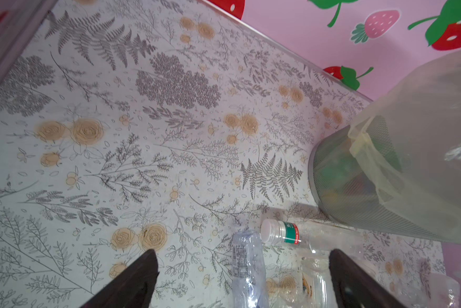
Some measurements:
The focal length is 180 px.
[request] how do i move the hand so it points straight at the crushed bottle at pixel <247, 262>, left/right and up/down
A rough figure will do. Tell me briefly.
[reply] Just 0 cm to the right and 17 cm down.
[request] Along the gripper's pointing direction, how far is the fingertip plane from the crushed bottle at pixel <247, 262>? A rough figure will do. Tell me briefly.
[reply] 11 cm.
